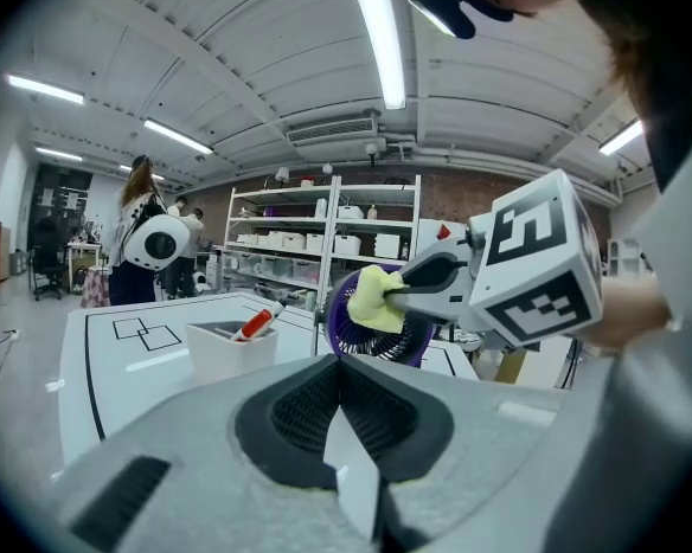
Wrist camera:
Operator: Guess how far point [293, 275] is from the lens. [meters] Leave out the unit.
Robot: 2.40
Operator: how far is point [380, 129] from the cloth at [372, 296] in real life
[meters] Leave out the unit.
Robot: 2.88
Operator: what is distance of the cloth at [372, 296] to the camera
[meters] Leave out the unit.
Robot: 0.21
Operator: I need to know if point [380, 129] is closer than 1.6 metres to the camera.
Robot: no
Operator: Can you tell how far point [324, 243] is from the camera? [meters] Leave out the unit.
Robot: 2.21
Operator: Camera distance of point [450, 192]? [meters] Leave out the unit.
Robot: 2.31
